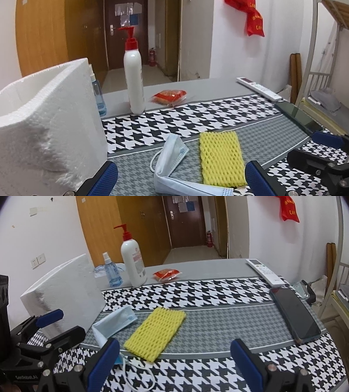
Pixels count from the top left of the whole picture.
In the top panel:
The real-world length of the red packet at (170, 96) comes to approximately 9.2cm.
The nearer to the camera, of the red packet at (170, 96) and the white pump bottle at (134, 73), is the white pump bottle.
